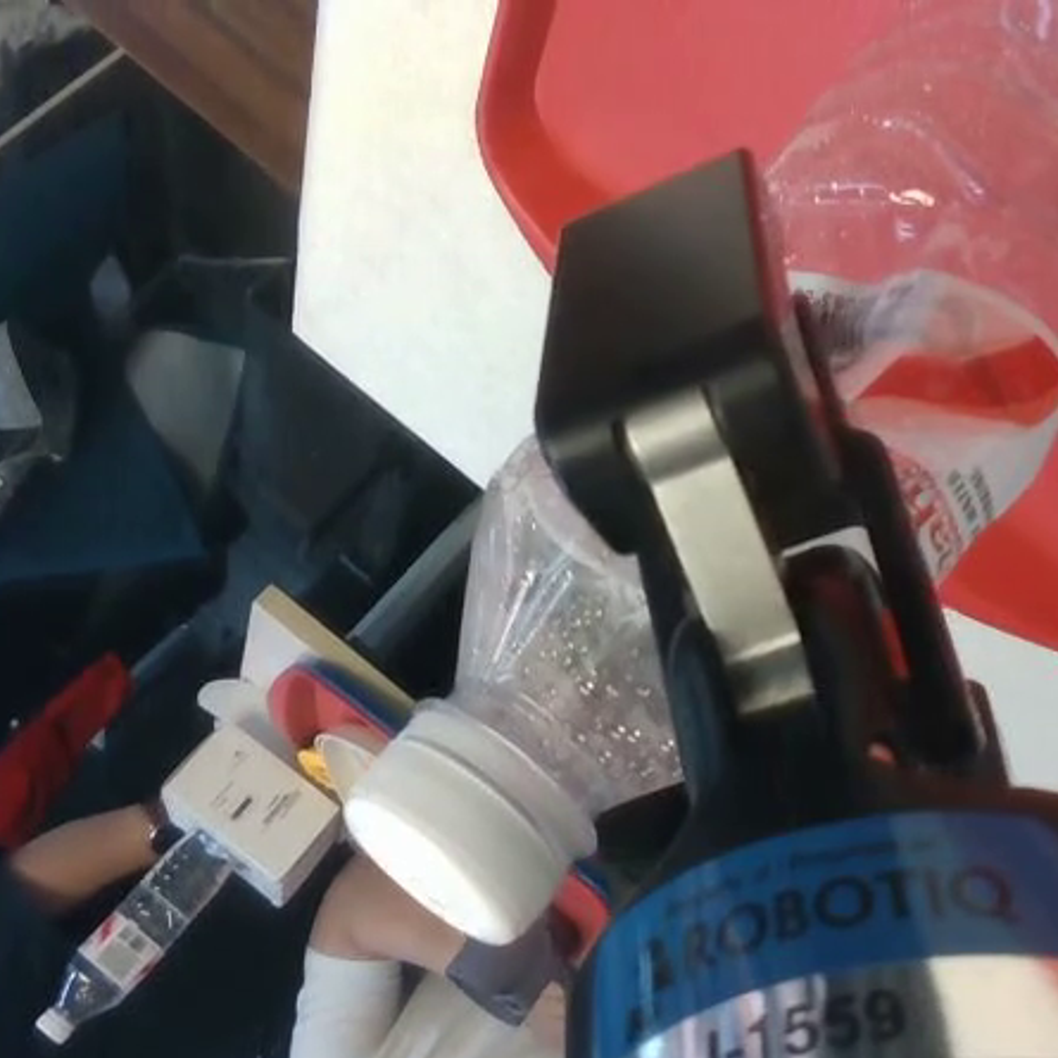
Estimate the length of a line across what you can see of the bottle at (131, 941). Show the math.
Real span: about 5.7 cm
Edge pixels: (107, 920), (155, 963)
Apparent span = sqrt((155 - 107)^2 + (963 - 920)^2) = 64 px
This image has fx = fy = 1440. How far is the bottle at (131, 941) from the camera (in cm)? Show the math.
Distance = focal length * real span / apparent span = 1440 * 5.7 / 64 = 128.2 cm
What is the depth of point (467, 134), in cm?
46.6
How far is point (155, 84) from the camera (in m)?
1.948
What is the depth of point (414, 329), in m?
0.584
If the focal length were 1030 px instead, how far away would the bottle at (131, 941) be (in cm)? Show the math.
Distance = focal length * real span / apparent span = 1030 * 5.7 / 64 = 91.7 cm
